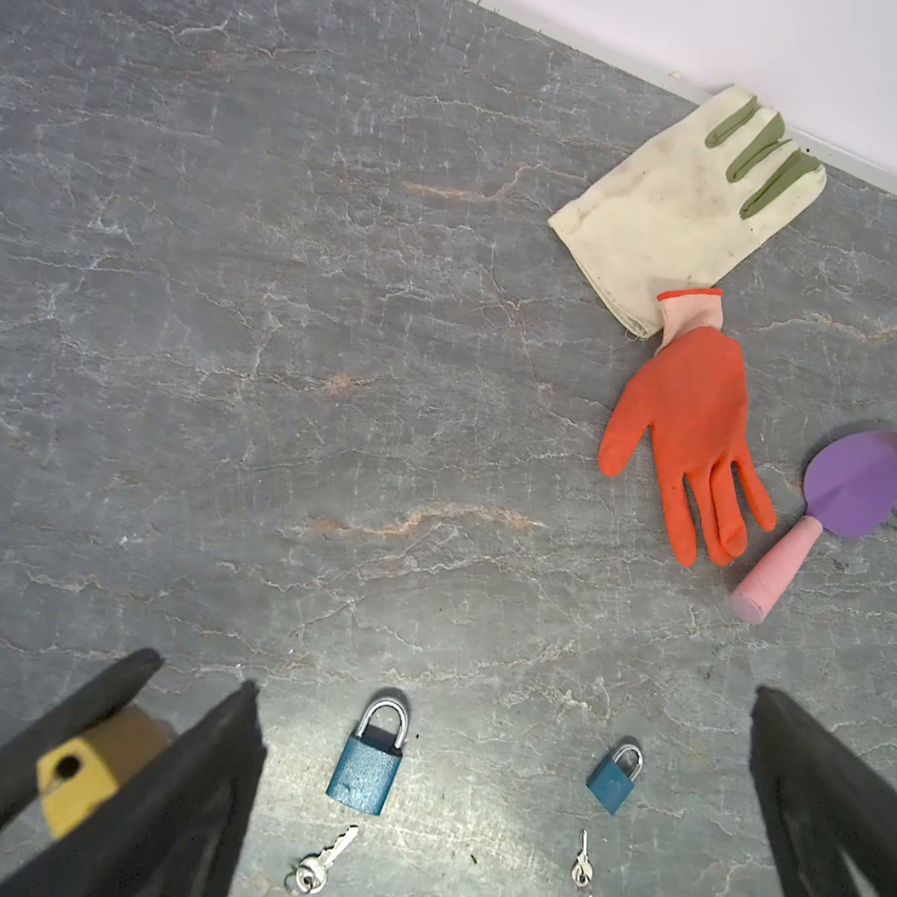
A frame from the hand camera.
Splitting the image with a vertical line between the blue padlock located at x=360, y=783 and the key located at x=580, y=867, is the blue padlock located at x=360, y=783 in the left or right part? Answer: Left
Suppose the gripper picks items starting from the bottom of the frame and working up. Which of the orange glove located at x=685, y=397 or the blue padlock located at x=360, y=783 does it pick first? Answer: The blue padlock
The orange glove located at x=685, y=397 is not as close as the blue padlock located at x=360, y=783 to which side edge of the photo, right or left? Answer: Left
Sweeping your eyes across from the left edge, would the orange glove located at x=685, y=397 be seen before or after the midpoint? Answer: After
